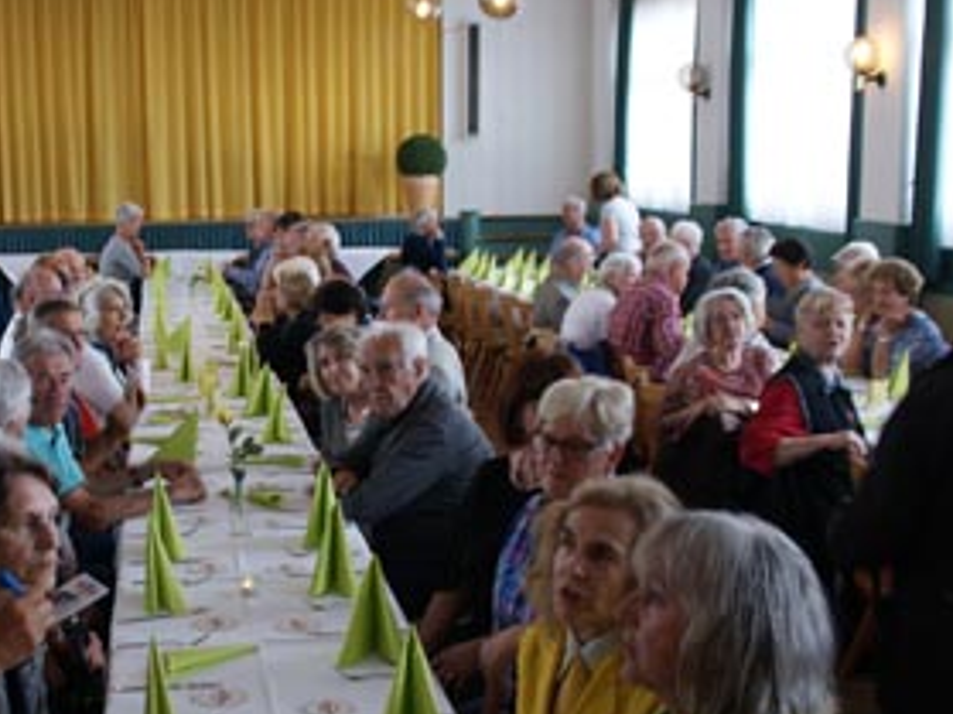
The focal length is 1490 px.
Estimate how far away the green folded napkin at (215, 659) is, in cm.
283.3
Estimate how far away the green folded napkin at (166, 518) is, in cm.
353.9
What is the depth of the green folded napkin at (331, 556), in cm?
330.7
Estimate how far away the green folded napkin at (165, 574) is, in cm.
321.1
